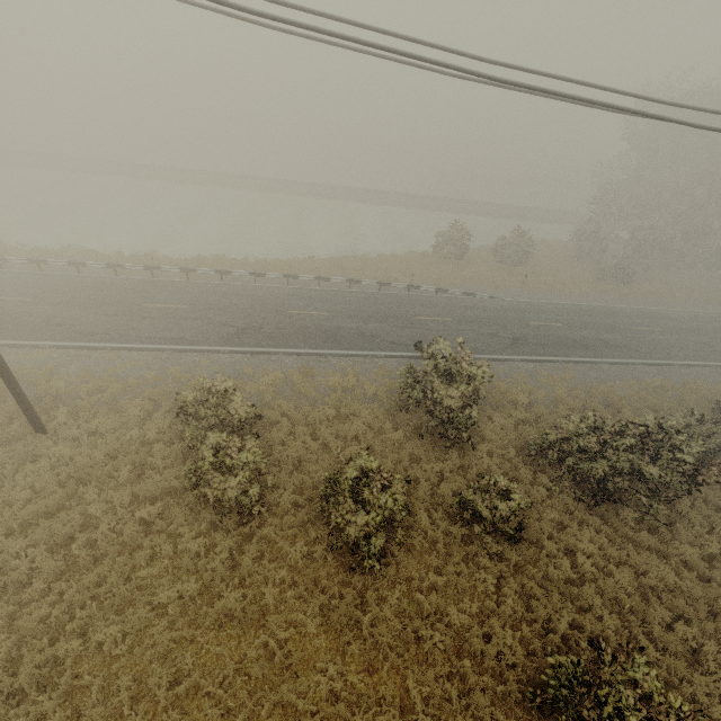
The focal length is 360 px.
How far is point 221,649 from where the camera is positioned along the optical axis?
7984 millimetres

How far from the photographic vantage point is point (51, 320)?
55.2ft

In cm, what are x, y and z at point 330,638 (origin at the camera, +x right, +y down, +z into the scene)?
(-70, 654, 849)

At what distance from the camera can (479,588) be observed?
31.5 ft

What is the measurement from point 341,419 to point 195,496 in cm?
591

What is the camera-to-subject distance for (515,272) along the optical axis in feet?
99.3

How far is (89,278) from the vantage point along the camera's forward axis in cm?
2067

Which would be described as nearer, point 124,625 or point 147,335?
point 124,625

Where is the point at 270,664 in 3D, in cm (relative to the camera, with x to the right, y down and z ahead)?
(-198, 671, 797)

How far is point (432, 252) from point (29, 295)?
27.8m

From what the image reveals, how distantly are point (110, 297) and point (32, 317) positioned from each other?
3337mm

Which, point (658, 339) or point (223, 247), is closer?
point (658, 339)

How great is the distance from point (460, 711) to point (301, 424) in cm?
900

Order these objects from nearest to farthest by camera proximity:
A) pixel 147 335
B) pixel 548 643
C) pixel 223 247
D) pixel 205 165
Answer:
pixel 548 643, pixel 147 335, pixel 223 247, pixel 205 165

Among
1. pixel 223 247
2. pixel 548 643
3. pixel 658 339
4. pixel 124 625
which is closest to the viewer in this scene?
pixel 124 625

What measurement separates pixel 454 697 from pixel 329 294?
62.8ft

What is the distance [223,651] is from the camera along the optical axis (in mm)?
7988

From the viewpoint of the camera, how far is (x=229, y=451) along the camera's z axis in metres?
9.59

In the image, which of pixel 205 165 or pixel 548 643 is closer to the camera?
pixel 548 643

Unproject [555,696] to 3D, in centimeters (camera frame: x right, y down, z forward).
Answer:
(371, 639, 685)

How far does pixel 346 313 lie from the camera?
20641mm
